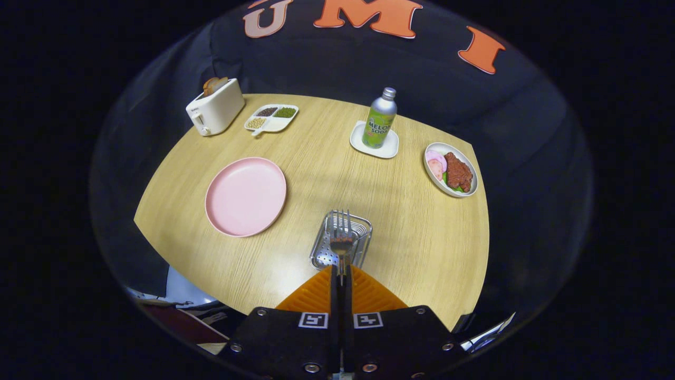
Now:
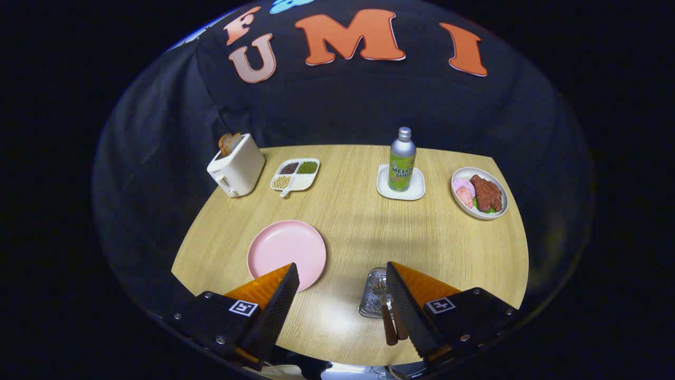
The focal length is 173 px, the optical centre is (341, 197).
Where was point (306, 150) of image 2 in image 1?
[288, 98]
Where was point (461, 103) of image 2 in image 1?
[457, 88]
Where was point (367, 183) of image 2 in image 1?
[341, 135]
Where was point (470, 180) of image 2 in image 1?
[444, 156]
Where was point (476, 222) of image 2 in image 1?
[442, 196]
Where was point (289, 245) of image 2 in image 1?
[250, 183]
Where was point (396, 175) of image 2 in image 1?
[371, 130]
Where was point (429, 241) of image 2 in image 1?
[392, 201]
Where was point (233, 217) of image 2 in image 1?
[201, 156]
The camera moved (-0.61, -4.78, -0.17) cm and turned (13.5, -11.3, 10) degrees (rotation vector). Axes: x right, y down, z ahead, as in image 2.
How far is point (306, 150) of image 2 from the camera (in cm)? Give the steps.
In image 1: (288, 98)
Lens distortion: too large to triangulate
Depth by eye ≈ 66.8 cm
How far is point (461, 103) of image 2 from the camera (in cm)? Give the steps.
In image 1: (457, 88)
Lens distortion: too large to triangulate
Depth by eye ≈ 40.7 cm
